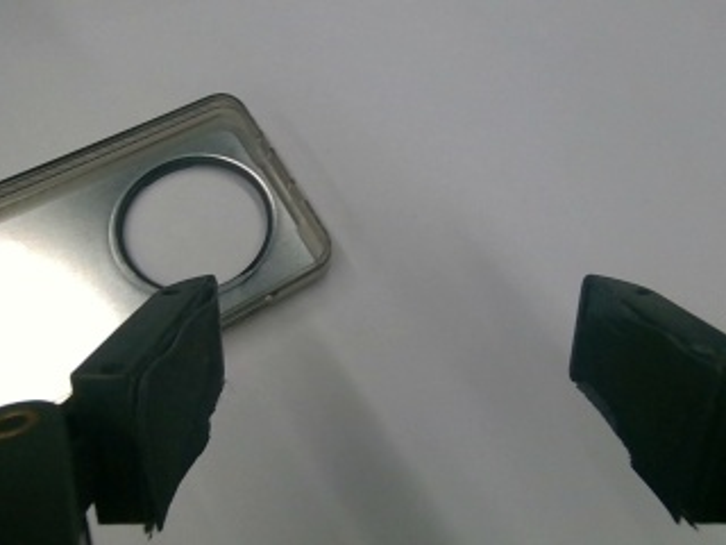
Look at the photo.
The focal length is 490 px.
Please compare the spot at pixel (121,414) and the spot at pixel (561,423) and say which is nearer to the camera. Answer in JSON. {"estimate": "spot at pixel (121,414)"}
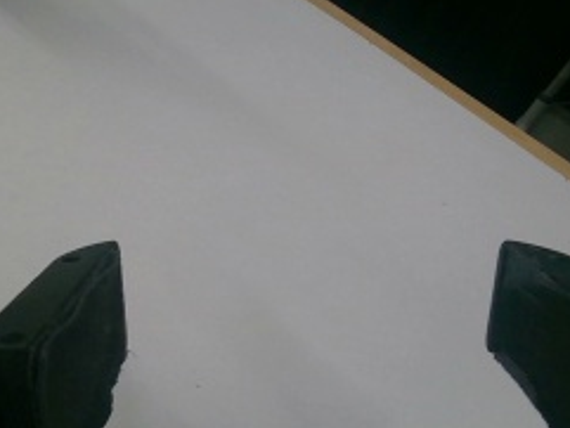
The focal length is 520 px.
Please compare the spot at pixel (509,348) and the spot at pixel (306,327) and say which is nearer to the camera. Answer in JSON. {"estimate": "spot at pixel (509,348)"}
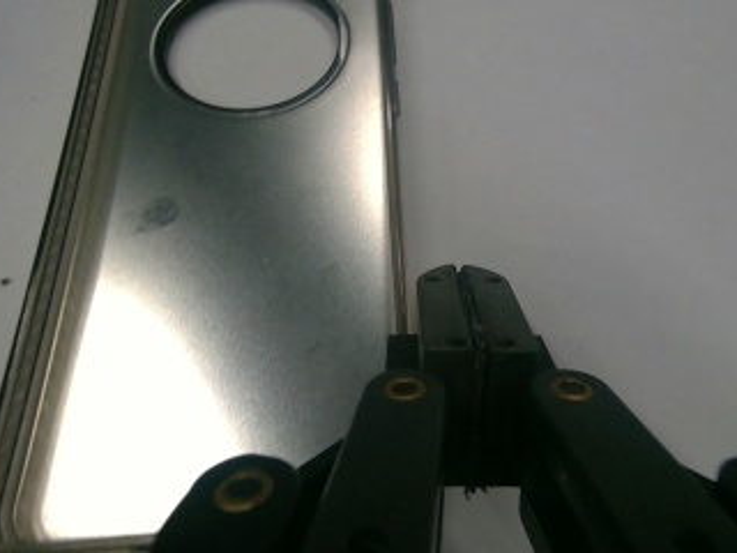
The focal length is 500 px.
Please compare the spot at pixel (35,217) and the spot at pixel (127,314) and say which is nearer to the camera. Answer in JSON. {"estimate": "spot at pixel (127,314)"}
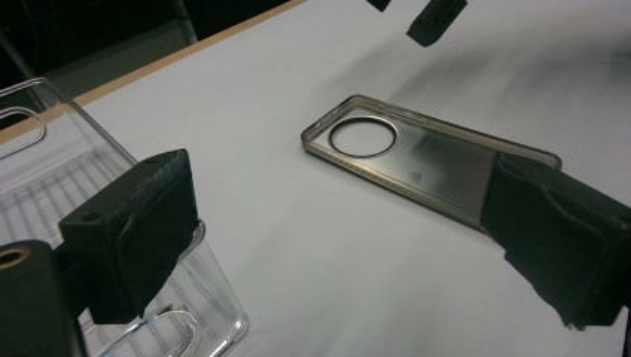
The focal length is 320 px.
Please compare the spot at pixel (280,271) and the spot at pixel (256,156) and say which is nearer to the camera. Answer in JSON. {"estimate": "spot at pixel (280,271)"}
